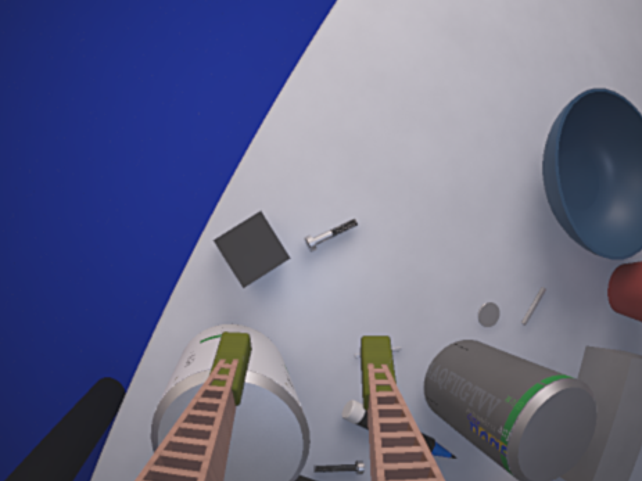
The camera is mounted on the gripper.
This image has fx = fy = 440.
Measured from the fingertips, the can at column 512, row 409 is 130 millimeters away.
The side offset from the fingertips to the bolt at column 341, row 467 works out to 16 millimeters right.
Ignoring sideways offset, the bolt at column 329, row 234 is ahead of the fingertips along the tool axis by 139 millimeters.
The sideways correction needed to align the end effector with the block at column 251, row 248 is 39 millimeters left.
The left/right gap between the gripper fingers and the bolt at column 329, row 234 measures 6 millimeters right.
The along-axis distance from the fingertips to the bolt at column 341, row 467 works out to 55 millimeters.
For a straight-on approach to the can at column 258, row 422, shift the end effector 23 millimeters left and 51 millimeters down.
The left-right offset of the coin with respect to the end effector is 130 millimeters right.
